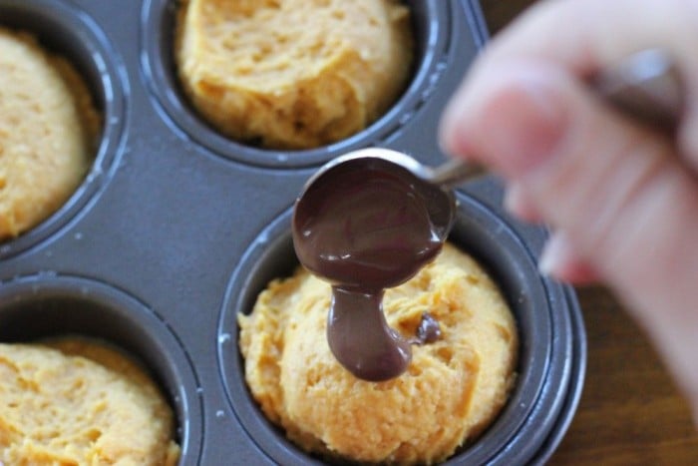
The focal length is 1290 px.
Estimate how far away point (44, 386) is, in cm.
28.9
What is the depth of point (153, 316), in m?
0.29
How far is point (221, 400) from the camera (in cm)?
28.2
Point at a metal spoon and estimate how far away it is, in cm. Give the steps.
Location: (418, 215)
Opposite edges: (325, 277), (663, 53)
Size in the image = √((663 - 325)² + (277 - 53)²) = 405 px
Real size ≈ 7.8 cm
Depth = focal length × real size / size in the image = 1290 × 7.8 / 405 = 24.8 cm
